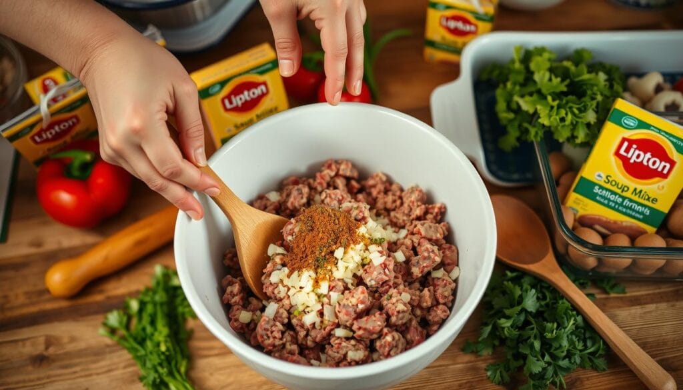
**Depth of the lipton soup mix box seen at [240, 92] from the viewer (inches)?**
About 29.1 in

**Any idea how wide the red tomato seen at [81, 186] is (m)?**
About 0.084 m

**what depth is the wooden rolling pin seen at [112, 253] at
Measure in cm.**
About 70.7 cm

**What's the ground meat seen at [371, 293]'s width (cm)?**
About 18.9 cm

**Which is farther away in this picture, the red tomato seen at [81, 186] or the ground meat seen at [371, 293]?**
The red tomato

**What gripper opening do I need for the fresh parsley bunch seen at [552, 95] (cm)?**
About 12.0 cm

